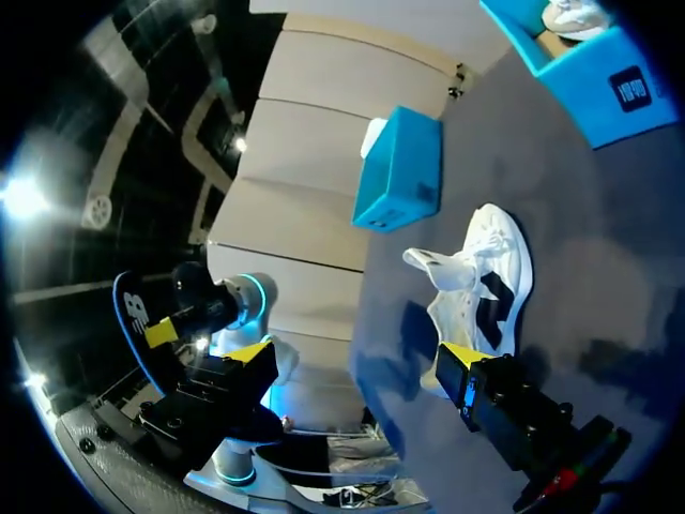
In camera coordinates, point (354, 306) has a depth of 197.3 centimetres.
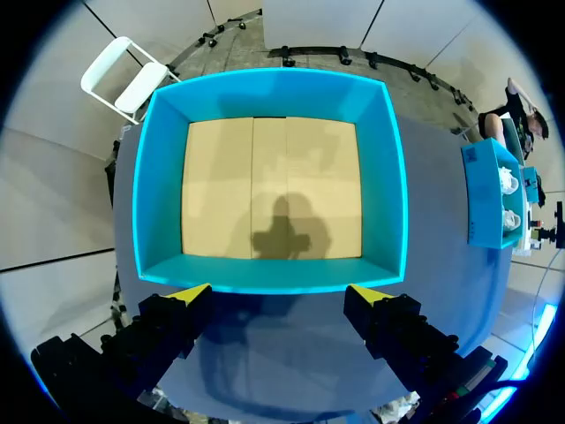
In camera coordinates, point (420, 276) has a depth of 34.6 centimetres.
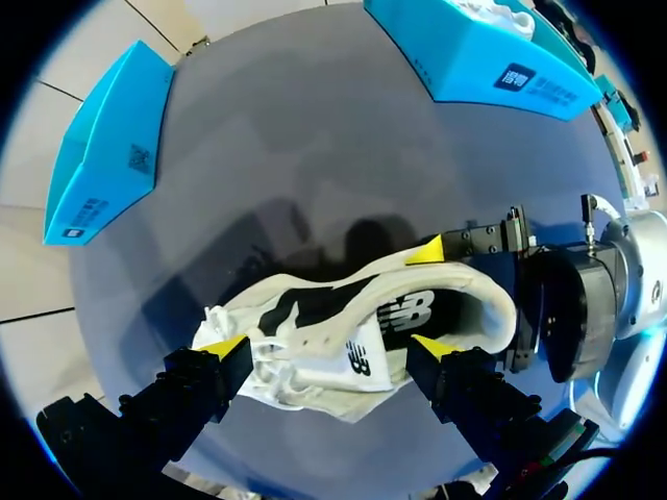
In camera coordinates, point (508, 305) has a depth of 9.9 centimetres.
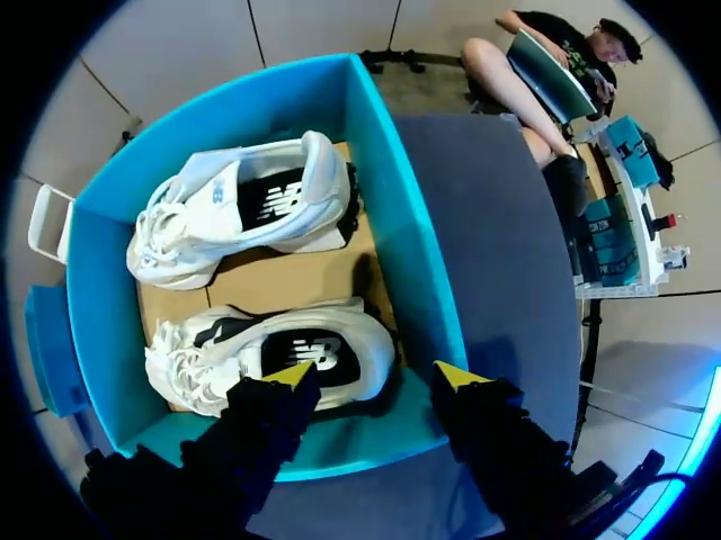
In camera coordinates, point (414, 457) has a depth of 25.0 centimetres.
